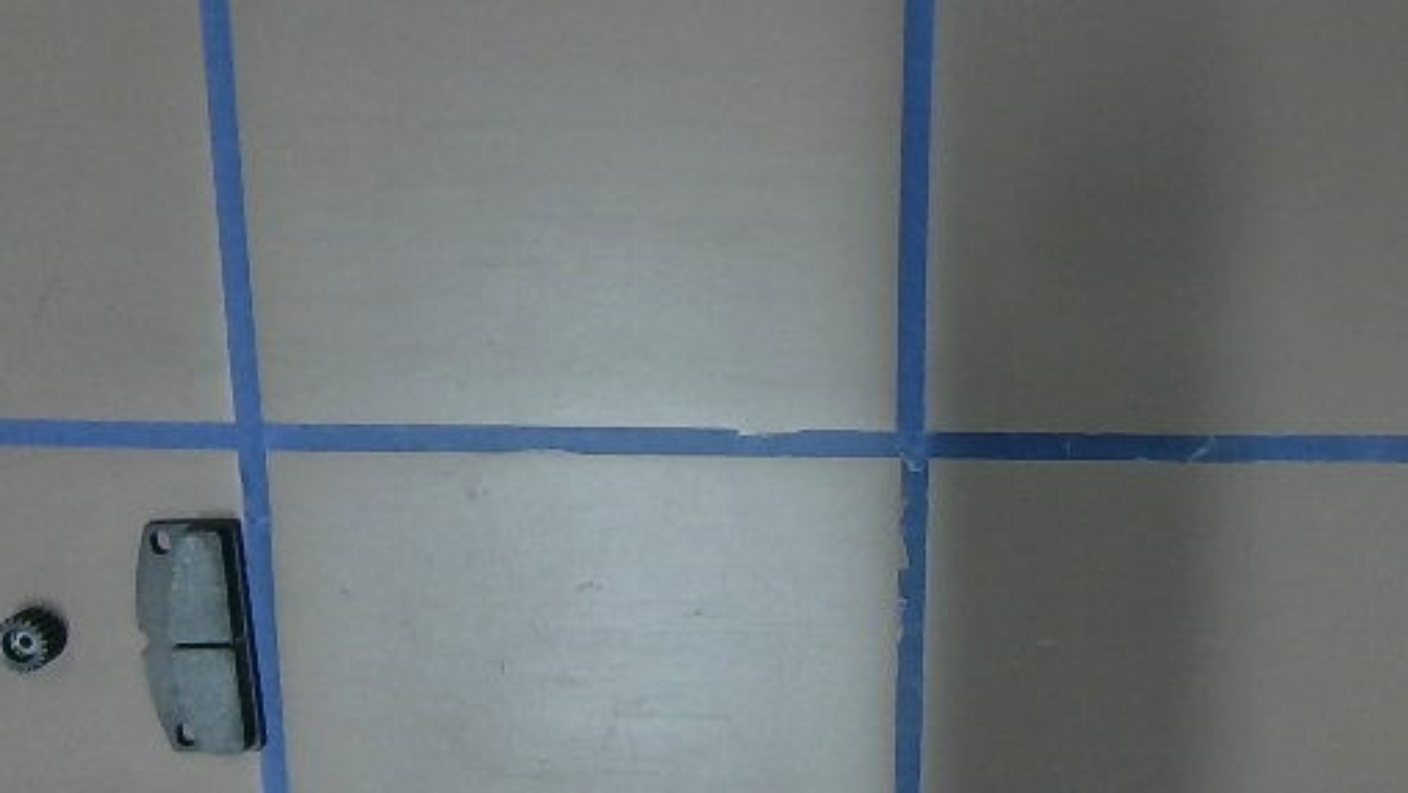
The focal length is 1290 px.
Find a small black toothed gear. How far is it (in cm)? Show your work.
Position in the image: (37, 633)
Endpoints: (4, 664), (55, 613)
Size in pixels = √((55 - 4)² + (664 - 613)²) = 72 px
Real size ≈ 2.6 cm
Distance = focal length · real size / size in pixels = 1290 · 2.6 / 72 = 46.6 cm
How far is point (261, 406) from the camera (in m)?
0.461
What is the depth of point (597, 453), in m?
0.462
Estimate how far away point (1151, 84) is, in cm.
43.6
